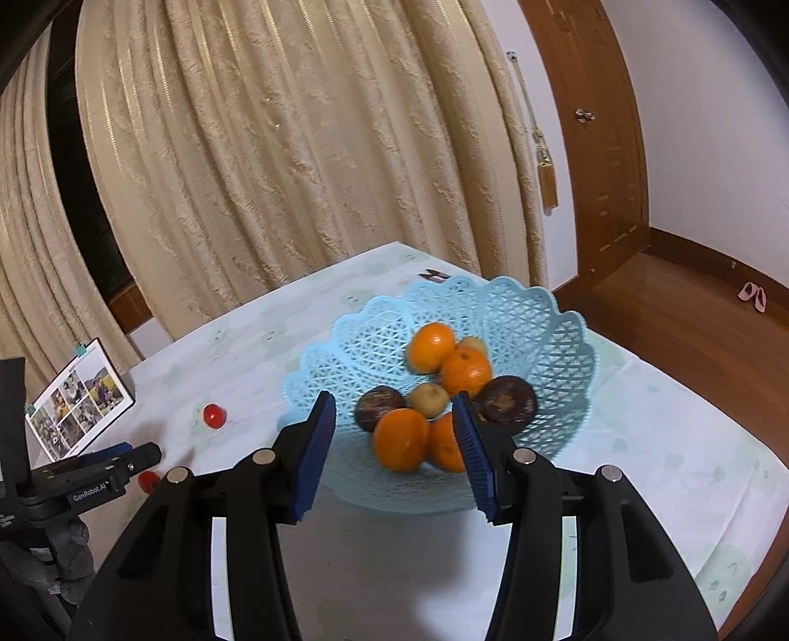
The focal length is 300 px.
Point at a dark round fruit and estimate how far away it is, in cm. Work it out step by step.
Location: (382, 399)
Endpoints: (356, 422), (397, 390)
Apparent size = sqrt((397 - 356)^2 + (422 - 390)^2) = 52 px
Physical size: about 3.8 cm
Distance from the camera = focal length * physical size / apparent size = 300 * 3.8 / 52 = 21.9 cm
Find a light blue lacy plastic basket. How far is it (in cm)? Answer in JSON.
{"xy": [535, 343], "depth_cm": 21.2}
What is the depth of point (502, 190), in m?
0.791
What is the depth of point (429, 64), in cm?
63.2
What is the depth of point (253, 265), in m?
0.749
